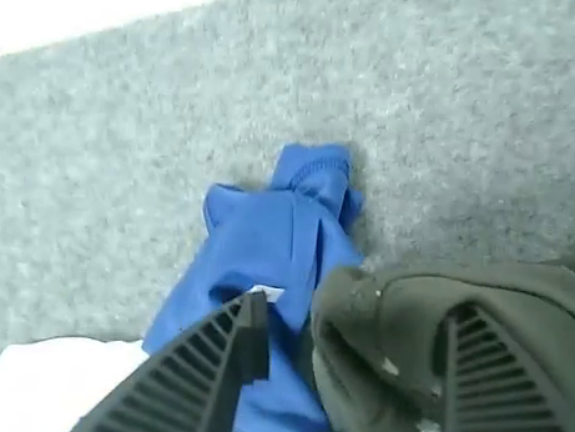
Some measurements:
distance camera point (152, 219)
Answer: 367 millimeters.
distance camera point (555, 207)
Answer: 298 millimeters.
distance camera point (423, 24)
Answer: 358 millimeters.
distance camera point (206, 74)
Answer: 394 millimeters.
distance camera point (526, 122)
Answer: 317 millimeters.
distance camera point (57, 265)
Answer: 375 millimeters.
